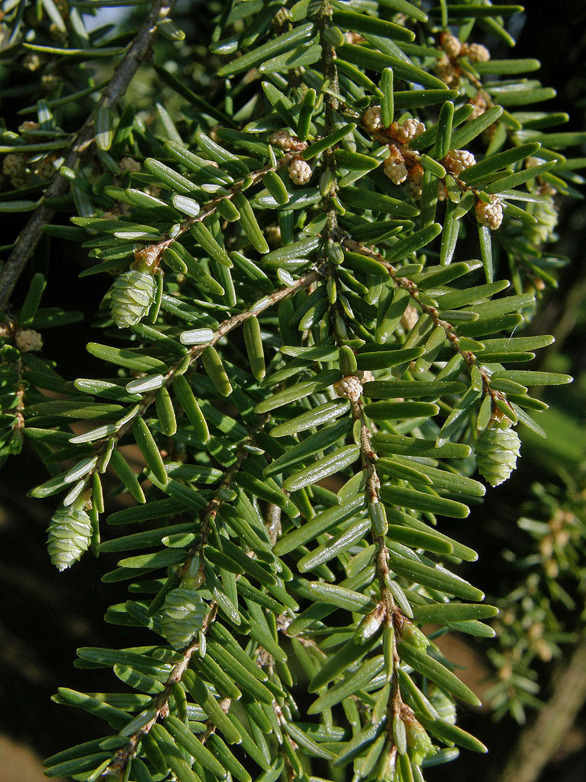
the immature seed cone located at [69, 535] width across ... 0.8 centimeters
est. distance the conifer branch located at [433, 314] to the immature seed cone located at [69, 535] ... 7.6 centimeters
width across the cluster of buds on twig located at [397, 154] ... 1.0 centimeters
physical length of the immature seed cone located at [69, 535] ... 1.2 centimeters
